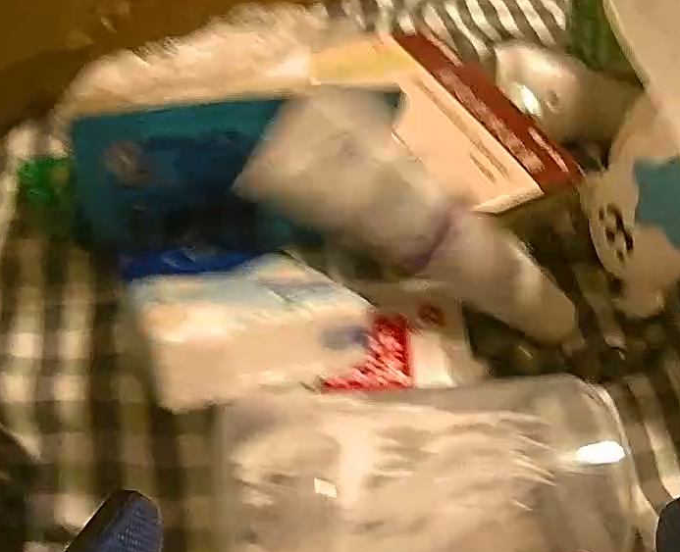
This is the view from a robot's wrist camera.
Tell me the distance from the viewpoint to point (x=577, y=23).
About 27.5 centimeters from the camera.
Tell me the distance from the viewpoint to point (x=414, y=382).
About 17.8 centimeters from the camera.
Tell me the distance from the viewpoint to point (x=73, y=518).
About 14.7 centimeters from the camera.
Tell me the distance from the viewpoint to point (x=560, y=185).
About 20.7 centimeters from the camera.
Tell me the distance from the viewpoint to point (x=202, y=281).
About 15.0 centimeters from the camera.
